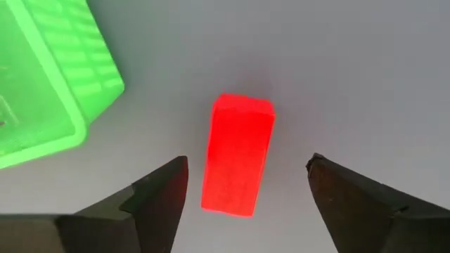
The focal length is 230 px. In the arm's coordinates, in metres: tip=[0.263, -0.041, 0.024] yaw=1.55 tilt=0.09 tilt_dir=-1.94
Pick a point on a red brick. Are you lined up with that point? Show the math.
Red brick: pixel (238, 154)
Where the gripper would land: (247, 158)
Offset right in the image ≈ -0.005 m
Offset up in the image ≈ 0.002 m
Image right, in the arm's axes = (cos(yaw), sin(yaw)) = (cos(1.55), sin(1.55)) = (0.021, 1.000)
Image up, in the arm's axes = (-sin(yaw), cos(yaw)) = (-1.000, 0.021)
Move = offset right × image right + offset up × image up = -0.005 × (0.021, 1.000) + 0.002 × (-1.000, 0.021) = (-0.002, -0.005) m
Target = tip + move = (0.263, -0.041) + (-0.002, -0.005) = (0.261, -0.046) m
Length of the move = √((-0.002)² + (-0.005)²) = 0.005 m
Lined up (within 0.02 m)? 0.005 < 0.02, so yes
